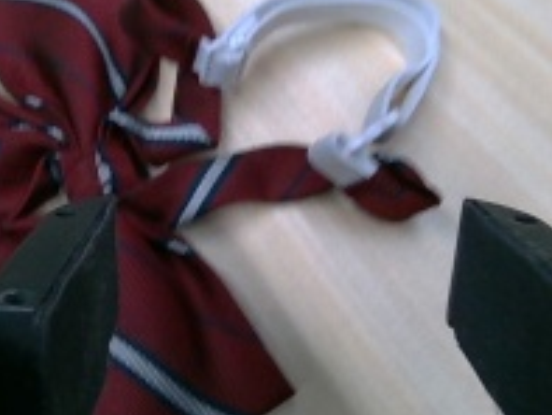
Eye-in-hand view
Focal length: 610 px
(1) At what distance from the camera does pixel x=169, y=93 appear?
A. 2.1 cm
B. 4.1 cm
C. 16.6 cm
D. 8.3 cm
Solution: C
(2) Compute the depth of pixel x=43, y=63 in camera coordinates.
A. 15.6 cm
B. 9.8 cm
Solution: A
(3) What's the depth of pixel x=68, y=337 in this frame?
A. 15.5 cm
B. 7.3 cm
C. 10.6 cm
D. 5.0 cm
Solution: B
